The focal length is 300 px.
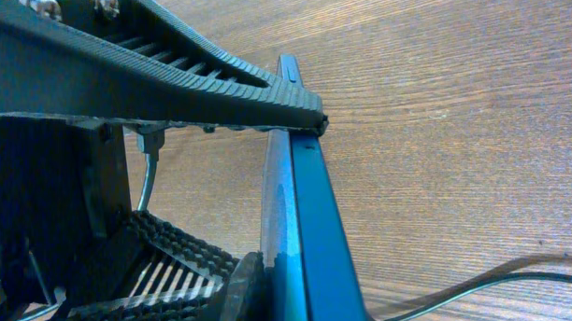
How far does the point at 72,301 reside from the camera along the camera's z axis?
10.6cm

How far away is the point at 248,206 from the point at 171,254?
0.591 ft

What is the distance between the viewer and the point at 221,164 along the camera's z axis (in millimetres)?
333

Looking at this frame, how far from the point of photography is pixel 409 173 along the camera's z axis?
0.810ft

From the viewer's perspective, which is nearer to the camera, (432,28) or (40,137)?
(40,137)

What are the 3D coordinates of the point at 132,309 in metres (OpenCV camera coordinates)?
(-0.053, 0.051, 0.105)

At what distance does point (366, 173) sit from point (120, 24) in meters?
0.218

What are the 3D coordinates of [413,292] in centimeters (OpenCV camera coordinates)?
(9.6, 10.0, 22.8)

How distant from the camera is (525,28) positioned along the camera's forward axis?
23.1 centimetres

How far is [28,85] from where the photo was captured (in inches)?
2.16

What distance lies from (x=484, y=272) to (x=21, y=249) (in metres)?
0.256

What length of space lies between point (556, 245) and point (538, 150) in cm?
6.5

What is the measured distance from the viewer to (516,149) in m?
0.218

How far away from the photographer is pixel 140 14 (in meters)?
0.088

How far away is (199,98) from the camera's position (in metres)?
0.065

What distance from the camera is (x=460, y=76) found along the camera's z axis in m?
0.245

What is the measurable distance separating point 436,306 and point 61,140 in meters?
0.248

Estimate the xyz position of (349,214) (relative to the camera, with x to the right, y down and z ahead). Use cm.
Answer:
(5.4, 4.6, 26.2)

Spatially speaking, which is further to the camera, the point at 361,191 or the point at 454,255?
the point at 361,191

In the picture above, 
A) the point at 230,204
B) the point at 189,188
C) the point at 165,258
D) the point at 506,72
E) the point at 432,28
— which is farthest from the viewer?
the point at 189,188

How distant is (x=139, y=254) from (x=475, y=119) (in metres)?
0.245

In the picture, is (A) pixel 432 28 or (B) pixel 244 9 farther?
(B) pixel 244 9

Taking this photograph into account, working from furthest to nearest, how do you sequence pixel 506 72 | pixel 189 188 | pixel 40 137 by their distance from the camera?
pixel 189 188 > pixel 506 72 > pixel 40 137
